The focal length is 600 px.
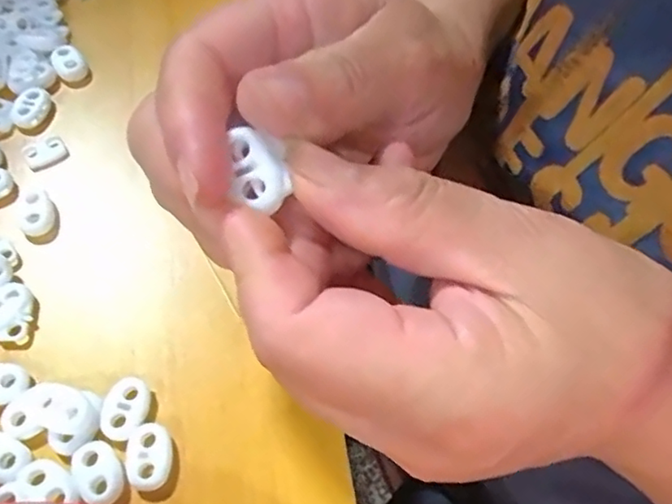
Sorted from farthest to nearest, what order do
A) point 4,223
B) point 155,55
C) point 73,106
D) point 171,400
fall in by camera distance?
point 155,55 > point 73,106 > point 4,223 > point 171,400

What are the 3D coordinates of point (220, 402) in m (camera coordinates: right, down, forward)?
(-0.042, 0.055, 0.215)

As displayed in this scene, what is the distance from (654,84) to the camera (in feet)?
0.600

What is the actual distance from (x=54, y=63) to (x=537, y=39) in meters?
0.223

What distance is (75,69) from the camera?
0.294m

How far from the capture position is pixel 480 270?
0.128m

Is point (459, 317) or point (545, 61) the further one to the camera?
point (545, 61)

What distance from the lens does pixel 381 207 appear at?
0.130m

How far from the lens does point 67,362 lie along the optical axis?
259 millimetres

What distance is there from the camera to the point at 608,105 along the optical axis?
0.192 meters

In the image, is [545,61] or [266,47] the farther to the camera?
[545,61]

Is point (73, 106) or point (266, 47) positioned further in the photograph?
point (73, 106)

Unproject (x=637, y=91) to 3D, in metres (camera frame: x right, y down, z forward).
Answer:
(0.090, -0.048, 0.186)

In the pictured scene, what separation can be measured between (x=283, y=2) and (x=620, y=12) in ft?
0.346

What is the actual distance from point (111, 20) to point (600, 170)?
265 mm

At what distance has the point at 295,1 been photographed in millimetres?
160

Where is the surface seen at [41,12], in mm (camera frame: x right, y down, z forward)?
(-153, -123, 314)

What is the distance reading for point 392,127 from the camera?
0.553ft

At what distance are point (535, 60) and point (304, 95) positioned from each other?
102 millimetres

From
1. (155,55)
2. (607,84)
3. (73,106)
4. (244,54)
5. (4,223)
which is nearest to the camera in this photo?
(244,54)

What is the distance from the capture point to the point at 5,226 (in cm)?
24.6
